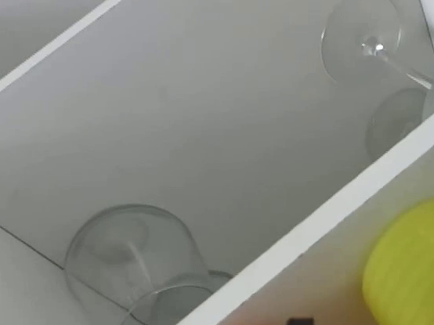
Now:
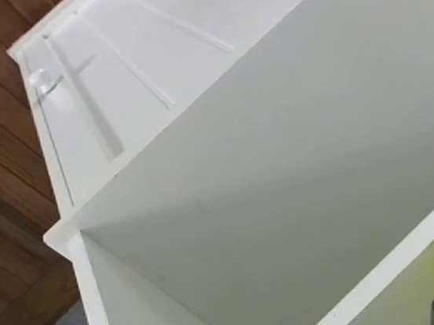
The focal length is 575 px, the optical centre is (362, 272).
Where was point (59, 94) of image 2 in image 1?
out of view
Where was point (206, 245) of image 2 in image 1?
[3, 56]
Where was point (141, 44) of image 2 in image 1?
out of view
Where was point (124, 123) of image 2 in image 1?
out of view
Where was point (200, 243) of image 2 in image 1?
out of view
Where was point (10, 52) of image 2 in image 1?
out of view
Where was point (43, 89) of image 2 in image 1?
out of view
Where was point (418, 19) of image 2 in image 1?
out of view
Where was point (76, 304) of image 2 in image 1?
out of view
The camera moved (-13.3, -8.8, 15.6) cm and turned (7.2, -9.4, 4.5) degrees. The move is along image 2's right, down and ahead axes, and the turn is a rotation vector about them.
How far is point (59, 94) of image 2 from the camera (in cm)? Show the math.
In image 1: out of view, so can't triangulate
Depth ≈ 66.7 cm
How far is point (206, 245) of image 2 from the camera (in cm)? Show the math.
In image 1: (3, 56)
Lens distortion: small
Corrected for the turn = (3, 56) rotated by (-7.2, 9.4, -4.5) degrees = (121, 171)
Disparity in x = 121 - 206 = -85 px
Pixels from centre = 121 - 362 = -241 px
Depth = (focal length × move right - pixels from centre × move ahead) / disparity = (575 × (-13.3) - (-241) × 15.6) / (-85) = (-7647.5 - (-3759.6)) / (-85) = -3887.9 / (-85) = 45.7 cm
